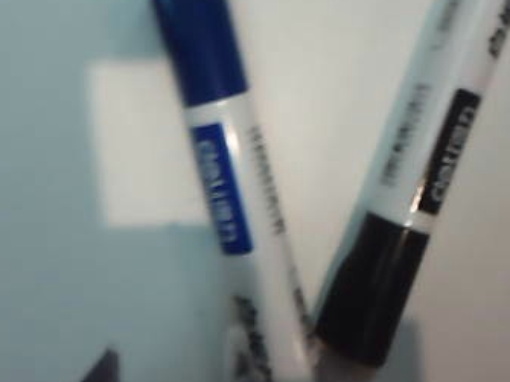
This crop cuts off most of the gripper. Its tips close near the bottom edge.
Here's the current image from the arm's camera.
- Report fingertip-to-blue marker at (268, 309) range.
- 0.059 m
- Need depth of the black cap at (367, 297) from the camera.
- 0.153 m
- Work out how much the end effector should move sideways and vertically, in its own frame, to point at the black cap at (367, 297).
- Right: 0.036 m, then down: 0.033 m
